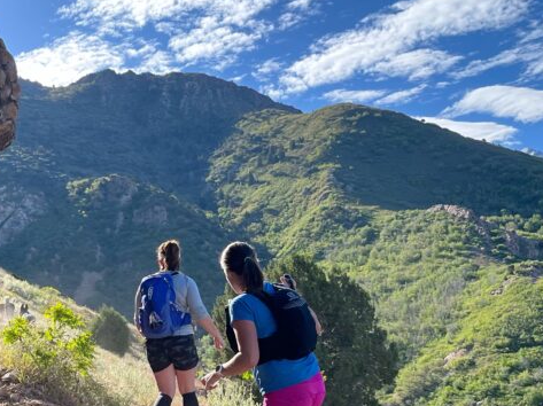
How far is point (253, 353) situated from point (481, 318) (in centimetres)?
4129

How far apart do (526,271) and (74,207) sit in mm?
46549

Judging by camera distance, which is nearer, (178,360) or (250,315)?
(250,315)

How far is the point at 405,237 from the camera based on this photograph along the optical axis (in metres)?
57.7

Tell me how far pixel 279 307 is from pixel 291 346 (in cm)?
25

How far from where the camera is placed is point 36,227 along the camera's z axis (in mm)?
63511

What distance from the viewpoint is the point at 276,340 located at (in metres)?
3.61

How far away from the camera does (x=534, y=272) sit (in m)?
47.3

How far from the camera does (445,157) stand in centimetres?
8213

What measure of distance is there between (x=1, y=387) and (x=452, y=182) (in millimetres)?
74389

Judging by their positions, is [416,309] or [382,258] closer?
[416,309]

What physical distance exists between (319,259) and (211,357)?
35.9 m

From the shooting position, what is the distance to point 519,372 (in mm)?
34502

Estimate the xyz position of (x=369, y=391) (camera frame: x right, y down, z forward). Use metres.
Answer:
(3.07, 6.04, 18.91)

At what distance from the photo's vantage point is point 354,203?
67330 mm

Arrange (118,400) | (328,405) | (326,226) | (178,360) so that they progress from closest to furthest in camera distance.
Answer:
(178,360) → (118,400) → (328,405) → (326,226)

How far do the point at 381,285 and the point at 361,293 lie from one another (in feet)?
101

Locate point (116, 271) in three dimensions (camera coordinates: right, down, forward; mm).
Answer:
(-14867, 6610, 55978)

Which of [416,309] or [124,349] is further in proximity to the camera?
[416,309]

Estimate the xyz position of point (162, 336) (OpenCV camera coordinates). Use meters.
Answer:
(-1.01, 1.24, 5.35)

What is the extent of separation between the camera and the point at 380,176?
76967 millimetres

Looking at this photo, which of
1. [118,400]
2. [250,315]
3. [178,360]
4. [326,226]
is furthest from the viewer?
[326,226]

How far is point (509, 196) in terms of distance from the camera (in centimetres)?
7195
